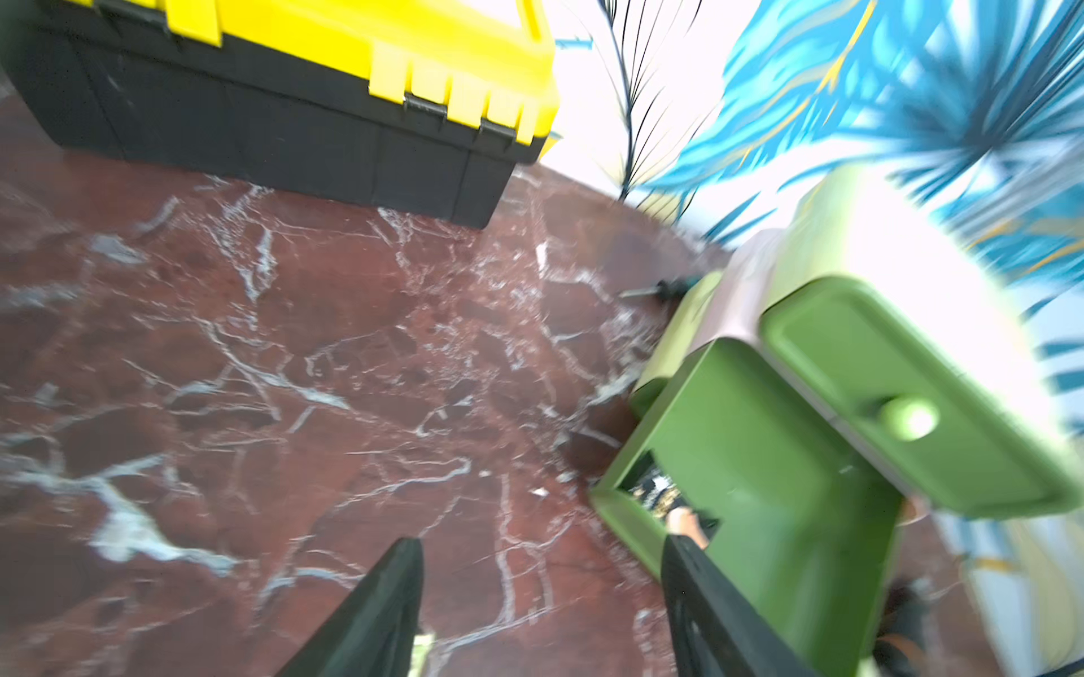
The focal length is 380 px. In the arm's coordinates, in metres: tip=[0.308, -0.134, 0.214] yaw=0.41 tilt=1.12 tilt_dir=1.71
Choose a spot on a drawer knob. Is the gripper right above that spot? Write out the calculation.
Drawer knob: pixel (909, 414)
Going straight down, the gripper lands at: (389, 584)
Offset right in the picture ≈ 0.250 m
Offset up in the picture ≈ 0.079 m
Picture right, in the arm's axes = (cos(yaw), sin(yaw)) = (cos(0.41), sin(0.41)) = (0.917, 0.399)
Picture up, in the arm's axes = (-sin(yaw), cos(yaw)) = (-0.399, 0.917)
Move = offset right * picture right + offset up * picture up = 0.250 * (0.917, 0.399) + 0.079 * (-0.399, 0.917) = (0.198, 0.172) m
Target = tip + move = (0.308, -0.134) + (0.198, 0.172) = (0.506, 0.038) m
Length of the move = sqrt(0.198^2 + 0.172^2) = 0.262 m
Lined up (within 0.02 m)? 0.262 >= 0.02, so no
